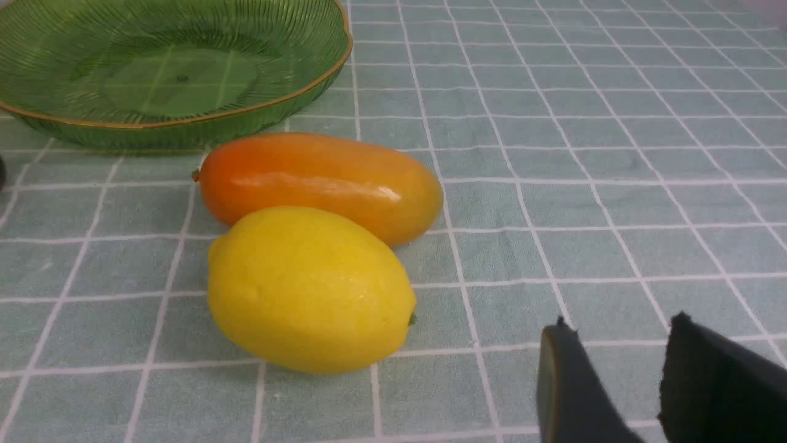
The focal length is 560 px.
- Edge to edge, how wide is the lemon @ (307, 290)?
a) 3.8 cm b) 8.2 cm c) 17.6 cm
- b
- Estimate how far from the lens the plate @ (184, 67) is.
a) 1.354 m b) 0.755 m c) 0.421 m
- c
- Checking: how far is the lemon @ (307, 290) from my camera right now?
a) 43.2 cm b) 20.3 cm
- b
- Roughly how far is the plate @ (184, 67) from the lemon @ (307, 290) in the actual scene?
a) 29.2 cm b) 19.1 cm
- a
